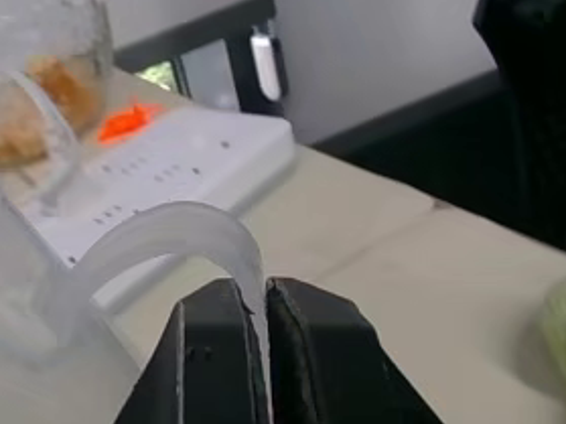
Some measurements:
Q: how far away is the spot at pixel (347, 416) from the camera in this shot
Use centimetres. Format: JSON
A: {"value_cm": 6.7}
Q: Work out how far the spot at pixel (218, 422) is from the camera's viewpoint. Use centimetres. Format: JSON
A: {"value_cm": 6.6}
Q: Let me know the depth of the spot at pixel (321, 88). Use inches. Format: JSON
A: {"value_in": 36.7}
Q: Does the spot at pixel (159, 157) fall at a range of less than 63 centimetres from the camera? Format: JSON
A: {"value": true}
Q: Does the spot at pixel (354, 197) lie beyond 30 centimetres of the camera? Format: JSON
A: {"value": true}
